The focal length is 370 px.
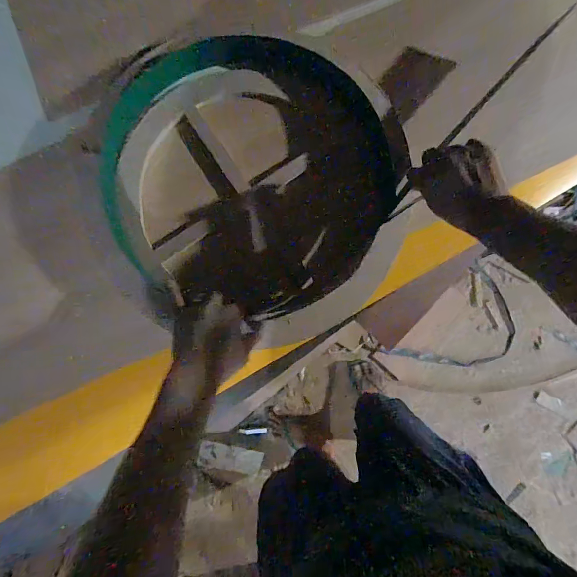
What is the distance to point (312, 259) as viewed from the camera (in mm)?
581

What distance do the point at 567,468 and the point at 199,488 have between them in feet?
4.320

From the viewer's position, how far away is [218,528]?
1266 mm

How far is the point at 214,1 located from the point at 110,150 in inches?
11.29

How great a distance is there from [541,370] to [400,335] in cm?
52.9

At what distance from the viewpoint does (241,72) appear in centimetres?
58.3

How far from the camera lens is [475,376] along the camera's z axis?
1358 millimetres

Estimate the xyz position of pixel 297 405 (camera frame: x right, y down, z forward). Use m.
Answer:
(0.031, 0.425, 1.335)

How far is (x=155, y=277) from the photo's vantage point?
58.0 cm

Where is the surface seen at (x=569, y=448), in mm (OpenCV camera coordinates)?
(1014, 577, 1321)

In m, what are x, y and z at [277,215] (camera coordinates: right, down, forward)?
(-0.017, -0.117, 0.591)

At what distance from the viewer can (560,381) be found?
1.330m

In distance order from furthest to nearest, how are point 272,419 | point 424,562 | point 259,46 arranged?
point 272,419, point 259,46, point 424,562

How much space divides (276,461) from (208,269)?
972 mm

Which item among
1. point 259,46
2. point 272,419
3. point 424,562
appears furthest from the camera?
point 272,419

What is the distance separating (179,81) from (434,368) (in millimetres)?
1219

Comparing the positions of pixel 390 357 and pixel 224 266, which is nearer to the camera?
pixel 224 266

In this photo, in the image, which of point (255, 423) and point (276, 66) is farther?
point (255, 423)

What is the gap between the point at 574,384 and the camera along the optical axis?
4.336 ft

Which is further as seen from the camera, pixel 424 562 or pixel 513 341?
pixel 513 341

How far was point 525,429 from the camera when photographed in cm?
134.6

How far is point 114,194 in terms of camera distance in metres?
0.572

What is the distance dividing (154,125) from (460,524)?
720 millimetres
